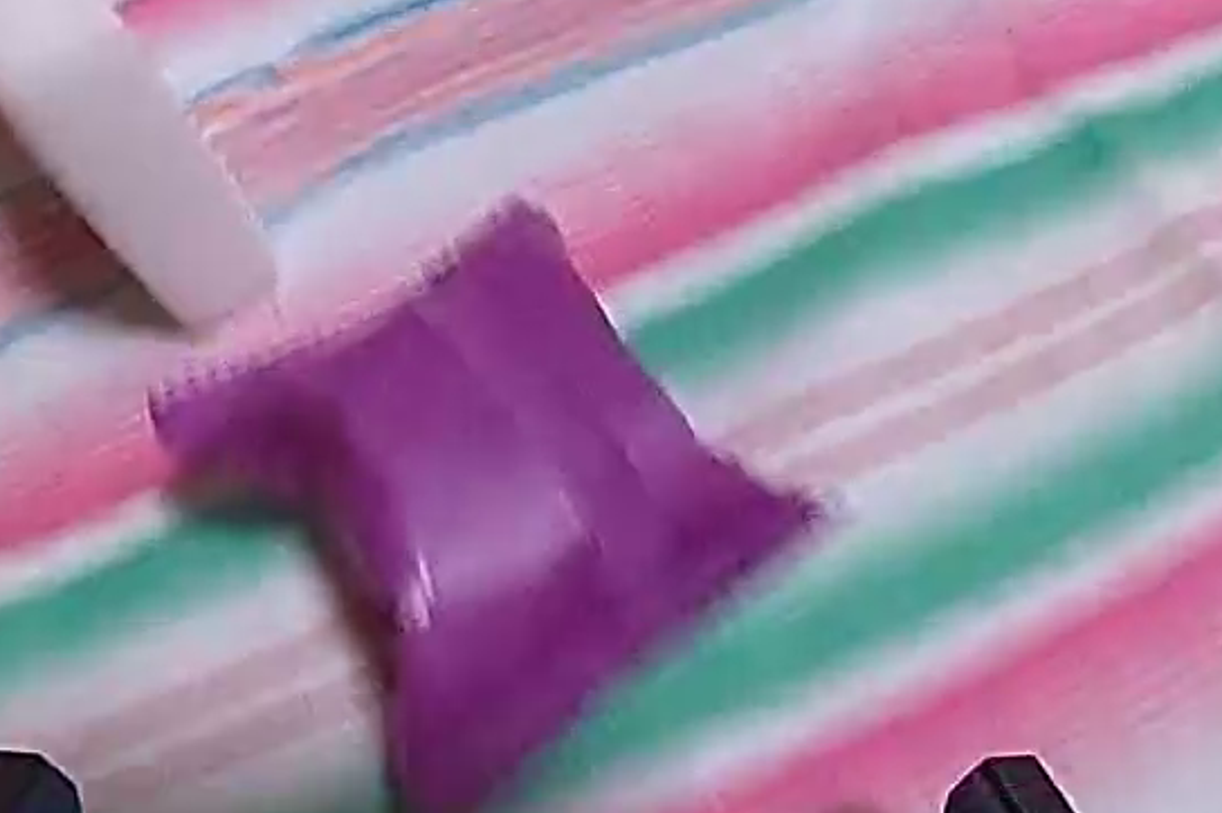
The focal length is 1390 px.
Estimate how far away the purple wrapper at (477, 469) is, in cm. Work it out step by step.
Real size ≈ 4.9 cm
Edge pixels: (371, 310), (619, 682)
Apparent size = √((619 − 371)² + (682 − 310)²) = 447 px
Depth = focal length × real size ÷ apparent size = 1390 × 4.9 ÷ 447 = 15.2 cm
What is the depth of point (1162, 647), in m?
0.143
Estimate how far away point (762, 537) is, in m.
0.149
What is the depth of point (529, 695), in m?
0.138
